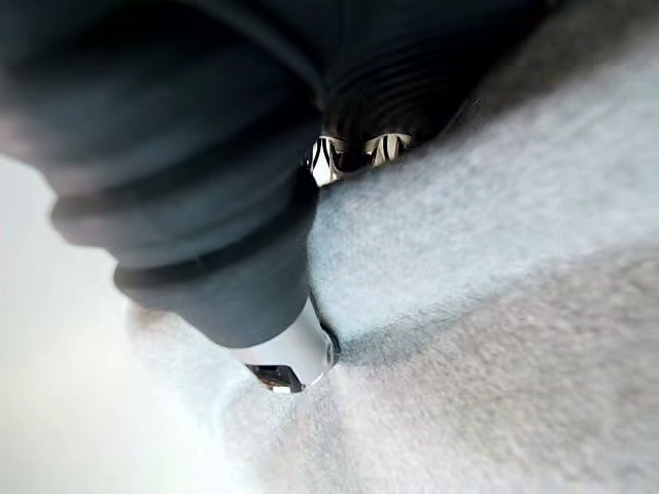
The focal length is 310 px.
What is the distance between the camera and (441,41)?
0.226 ft

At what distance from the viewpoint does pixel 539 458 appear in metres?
0.071

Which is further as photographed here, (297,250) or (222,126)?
(297,250)

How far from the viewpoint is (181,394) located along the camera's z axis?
11.7 centimetres

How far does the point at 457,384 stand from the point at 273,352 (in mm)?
52

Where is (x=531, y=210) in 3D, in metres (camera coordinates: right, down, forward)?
(0.050, -0.012, 0.074)

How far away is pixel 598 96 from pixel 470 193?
0.098ft

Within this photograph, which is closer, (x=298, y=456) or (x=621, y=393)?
(x=621, y=393)

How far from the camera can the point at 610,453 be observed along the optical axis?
2.42 inches

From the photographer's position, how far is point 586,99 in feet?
0.208

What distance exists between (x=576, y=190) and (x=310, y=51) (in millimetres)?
64

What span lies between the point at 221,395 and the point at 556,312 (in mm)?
114

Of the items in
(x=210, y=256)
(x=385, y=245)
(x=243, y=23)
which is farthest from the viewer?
(x=385, y=245)

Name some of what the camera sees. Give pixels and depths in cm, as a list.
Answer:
- fabric [493,310]: 8.7 cm

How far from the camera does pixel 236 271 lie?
0.061 metres

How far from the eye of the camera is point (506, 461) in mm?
75

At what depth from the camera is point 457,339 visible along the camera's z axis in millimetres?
90

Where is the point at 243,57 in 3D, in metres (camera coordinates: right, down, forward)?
(-0.010, -0.026, 0.039)
